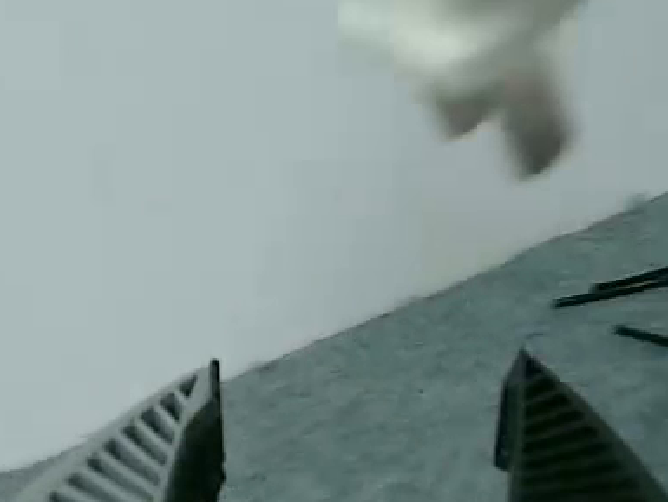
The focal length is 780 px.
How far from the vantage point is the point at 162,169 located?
0.483 m

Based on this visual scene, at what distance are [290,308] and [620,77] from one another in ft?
0.968

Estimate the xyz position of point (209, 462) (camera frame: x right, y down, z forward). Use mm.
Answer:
(-18, 31, 114)

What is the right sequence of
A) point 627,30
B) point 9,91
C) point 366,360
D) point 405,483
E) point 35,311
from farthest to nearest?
point 627,30, point 366,360, point 35,311, point 9,91, point 405,483

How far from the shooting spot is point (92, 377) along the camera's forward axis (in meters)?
0.505

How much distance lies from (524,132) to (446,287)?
125mm

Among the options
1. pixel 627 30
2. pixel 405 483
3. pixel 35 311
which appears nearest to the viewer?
pixel 405 483

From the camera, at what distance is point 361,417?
466 millimetres

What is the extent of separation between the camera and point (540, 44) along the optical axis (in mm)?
551

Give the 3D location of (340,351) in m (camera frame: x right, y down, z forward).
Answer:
(0.005, 0.069, 0.538)

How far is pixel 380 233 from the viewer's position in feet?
1.796

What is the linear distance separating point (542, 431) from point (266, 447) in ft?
1.215

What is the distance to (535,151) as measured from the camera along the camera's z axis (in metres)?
0.575

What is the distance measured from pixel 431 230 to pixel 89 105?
0.248 m

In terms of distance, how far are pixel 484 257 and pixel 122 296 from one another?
26.4 cm

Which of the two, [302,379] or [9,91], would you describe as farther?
[302,379]

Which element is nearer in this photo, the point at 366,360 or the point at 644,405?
the point at 644,405

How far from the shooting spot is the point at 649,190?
623 mm

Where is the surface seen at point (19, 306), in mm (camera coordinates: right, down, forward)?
(-193, 34, 477)

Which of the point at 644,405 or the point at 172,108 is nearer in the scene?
the point at 644,405

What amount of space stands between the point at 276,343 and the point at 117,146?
0.569ft

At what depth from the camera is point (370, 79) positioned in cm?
51.3

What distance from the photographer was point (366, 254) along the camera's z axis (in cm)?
54.9
